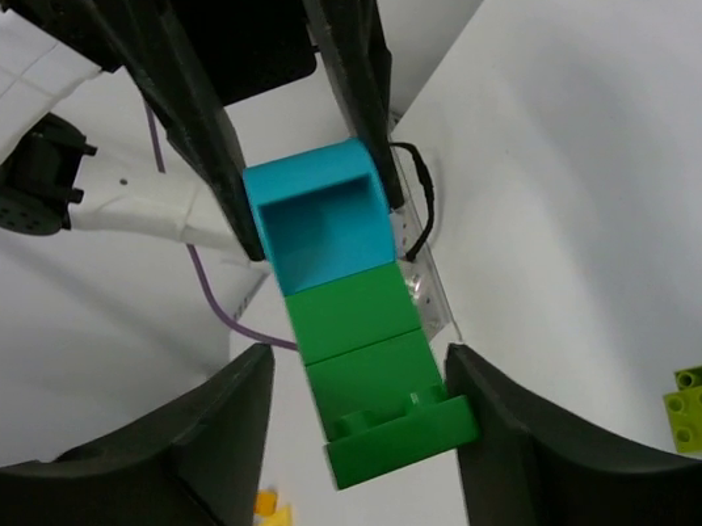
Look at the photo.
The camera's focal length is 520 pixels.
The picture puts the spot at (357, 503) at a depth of 22.6 in.
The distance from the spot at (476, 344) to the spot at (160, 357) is 41.1 in.
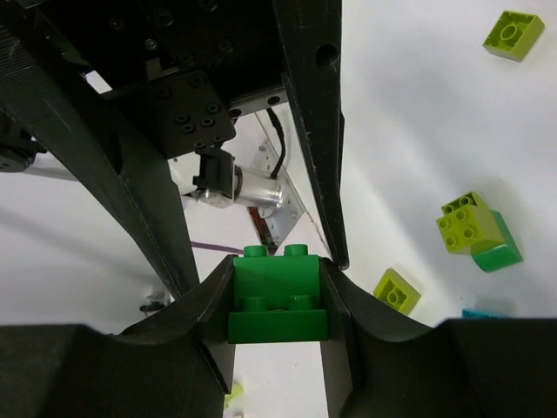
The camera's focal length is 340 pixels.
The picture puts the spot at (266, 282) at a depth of 4.9 in.
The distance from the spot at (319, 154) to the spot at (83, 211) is 42.0 in.
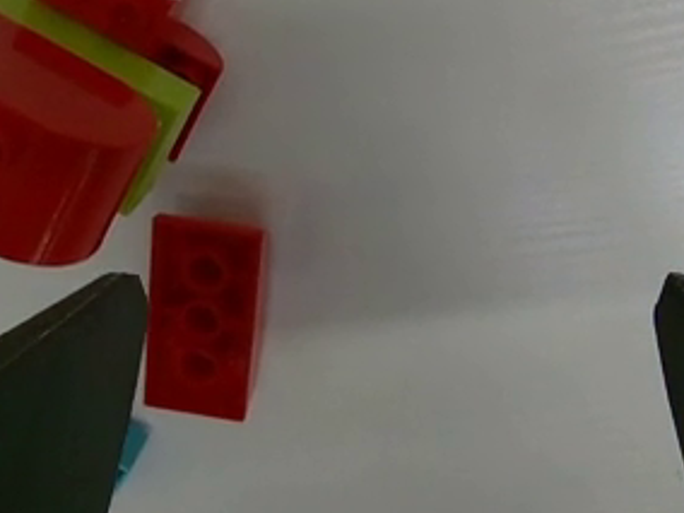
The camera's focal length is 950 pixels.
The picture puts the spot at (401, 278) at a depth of 11.5 in.
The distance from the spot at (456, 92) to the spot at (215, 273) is 3.4 in.
